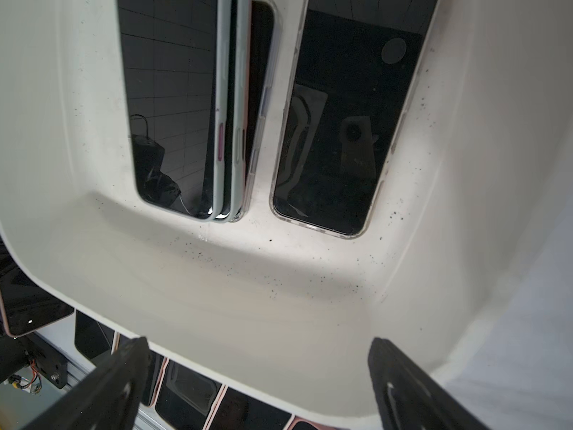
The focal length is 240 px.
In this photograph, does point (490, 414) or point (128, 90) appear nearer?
point (128, 90)

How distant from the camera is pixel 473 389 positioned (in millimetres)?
202

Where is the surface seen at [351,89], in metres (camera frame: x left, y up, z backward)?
(-0.042, 0.078, -0.166)

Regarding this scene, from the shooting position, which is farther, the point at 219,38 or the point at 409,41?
the point at 409,41

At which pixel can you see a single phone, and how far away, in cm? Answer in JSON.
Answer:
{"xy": [340, 130], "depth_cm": 17.4}

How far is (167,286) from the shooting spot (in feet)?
0.700

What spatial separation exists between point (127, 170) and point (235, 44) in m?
0.171

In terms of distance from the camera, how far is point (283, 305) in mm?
217

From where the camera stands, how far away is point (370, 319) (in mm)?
198

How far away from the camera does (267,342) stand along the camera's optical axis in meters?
0.187

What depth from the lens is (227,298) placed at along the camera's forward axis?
8.50 inches

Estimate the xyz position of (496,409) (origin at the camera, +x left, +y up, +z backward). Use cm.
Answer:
(-15.7, -13.7, -20.2)

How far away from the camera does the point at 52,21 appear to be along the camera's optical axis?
199 millimetres

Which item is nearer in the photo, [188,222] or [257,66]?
[257,66]

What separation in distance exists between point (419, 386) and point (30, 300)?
373 mm

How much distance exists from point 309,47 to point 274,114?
46 millimetres

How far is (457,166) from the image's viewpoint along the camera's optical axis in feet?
0.553

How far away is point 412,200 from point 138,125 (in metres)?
0.197
